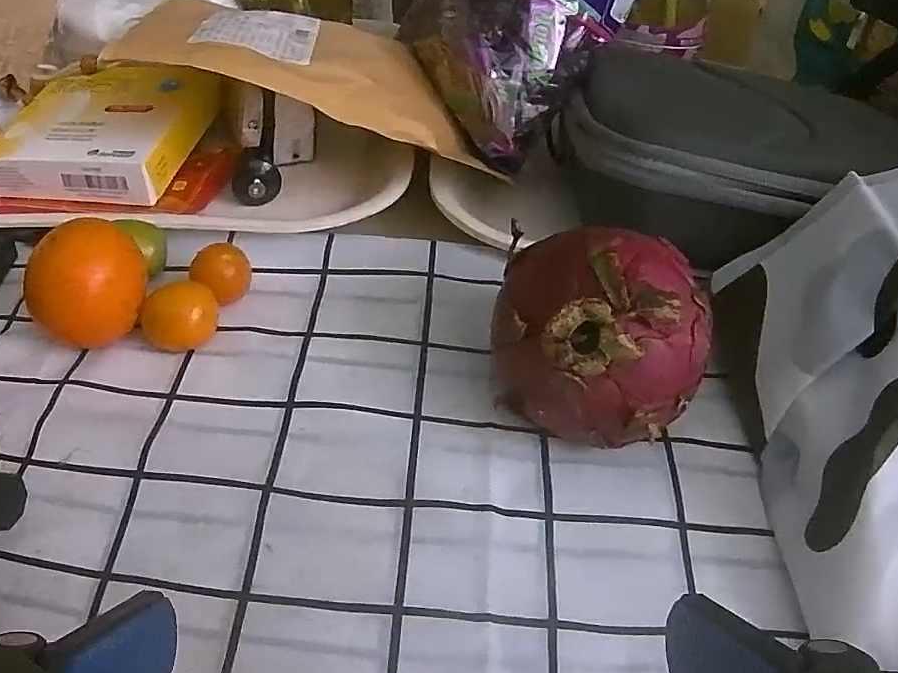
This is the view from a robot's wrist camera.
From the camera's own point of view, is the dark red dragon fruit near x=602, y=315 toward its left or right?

Right

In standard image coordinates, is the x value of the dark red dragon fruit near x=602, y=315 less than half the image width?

No

